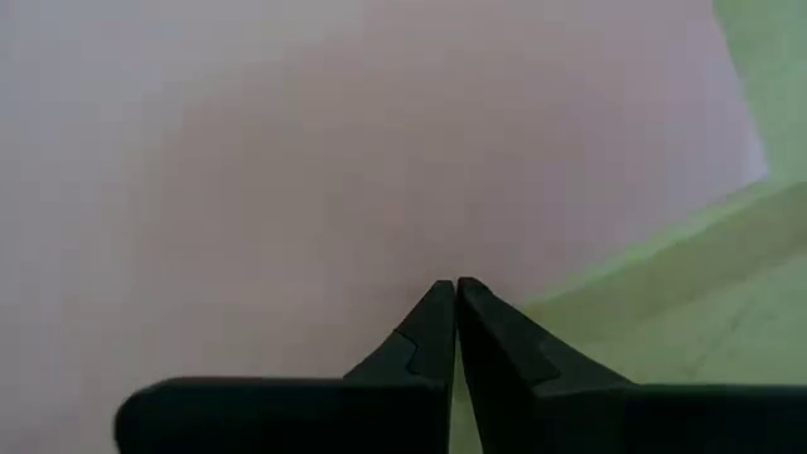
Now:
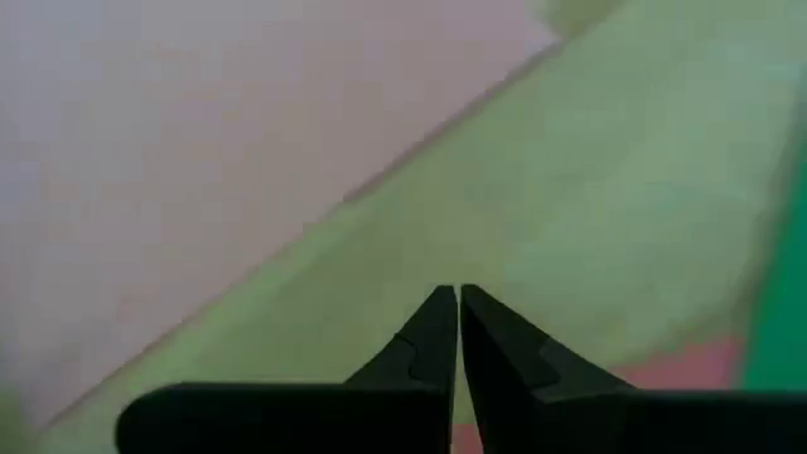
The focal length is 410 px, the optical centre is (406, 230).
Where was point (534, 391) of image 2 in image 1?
on the gripper
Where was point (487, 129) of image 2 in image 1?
[693, 351]
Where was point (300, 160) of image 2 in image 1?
hidden
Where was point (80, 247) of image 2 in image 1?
[108, 359]
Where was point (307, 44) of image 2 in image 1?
[458, 163]
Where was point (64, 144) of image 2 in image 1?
[126, 214]
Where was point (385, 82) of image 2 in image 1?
[557, 244]
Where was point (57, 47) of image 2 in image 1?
[150, 90]
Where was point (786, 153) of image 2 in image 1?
out of view
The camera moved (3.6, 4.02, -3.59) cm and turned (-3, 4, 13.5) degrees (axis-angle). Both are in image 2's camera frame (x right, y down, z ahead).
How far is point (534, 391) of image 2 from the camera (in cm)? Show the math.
Match in image 1: it moves with the camera, so can't triangulate
Estimated depth ≈ 5.4 cm
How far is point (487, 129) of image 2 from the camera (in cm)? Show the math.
Match in image 1: (693, 351)
Lens distortion: small
Corrected for the turn = (693, 351) rotated by (3, -4, -13.5) degrees = (666, 260)
Disparity in x = 666 - 487 = 179 px
Pixels from centre = 666 - 406 = 260 px
Depth = (focal length × move right - pixels from centre × move ahead) / disparity = (410 × 3.6 - 260 × (-3.59)) / 179 = (1476 - (-933.4)) / 179 = 2409.4 / 179 = 13.5 cm
